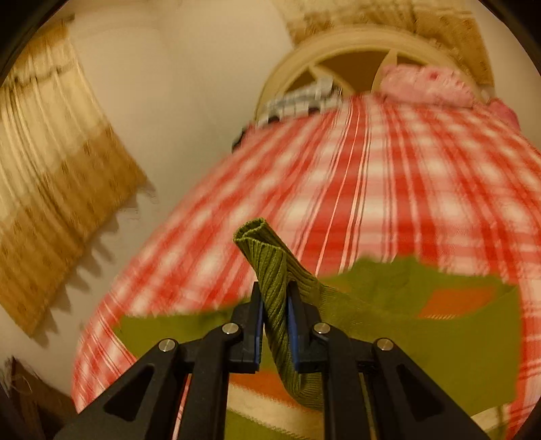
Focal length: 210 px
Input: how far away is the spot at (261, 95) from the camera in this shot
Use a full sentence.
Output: Relative to the camera, the spot at (261, 95) sits at a depth of 145.7cm.
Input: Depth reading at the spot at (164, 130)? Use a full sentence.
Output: The estimated depth of the spot at (164, 130) from the camera is 141.3cm.
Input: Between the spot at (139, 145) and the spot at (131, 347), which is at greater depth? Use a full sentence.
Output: Of the two, the spot at (139, 145) and the spot at (131, 347), the farther is the spot at (139, 145).
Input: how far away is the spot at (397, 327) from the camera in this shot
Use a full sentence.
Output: The distance from the camera to the spot at (397, 327) is 20.4cm.
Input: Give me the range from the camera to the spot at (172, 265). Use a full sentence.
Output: The spot at (172, 265) has a depth from the camera of 51.2cm.
